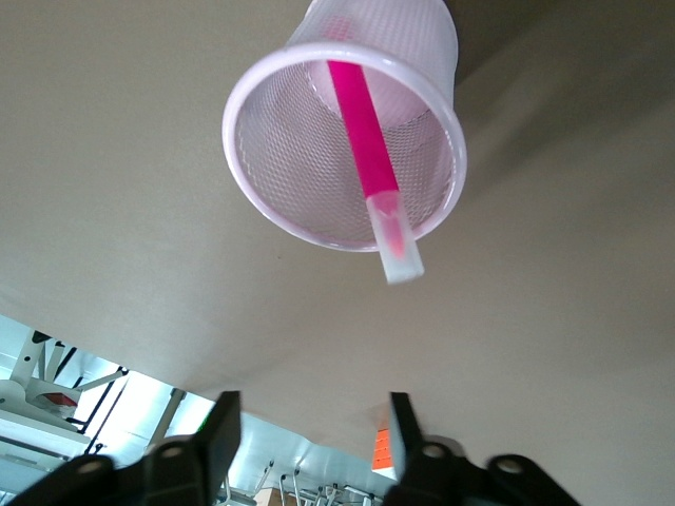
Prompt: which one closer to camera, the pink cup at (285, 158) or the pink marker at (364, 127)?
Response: pink marker

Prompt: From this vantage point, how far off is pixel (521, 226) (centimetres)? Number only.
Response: 27.5

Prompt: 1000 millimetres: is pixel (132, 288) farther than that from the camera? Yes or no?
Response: no

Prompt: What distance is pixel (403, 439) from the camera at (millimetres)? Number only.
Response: 123

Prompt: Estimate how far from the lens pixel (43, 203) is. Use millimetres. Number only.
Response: 365

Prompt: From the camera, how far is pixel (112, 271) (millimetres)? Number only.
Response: 433

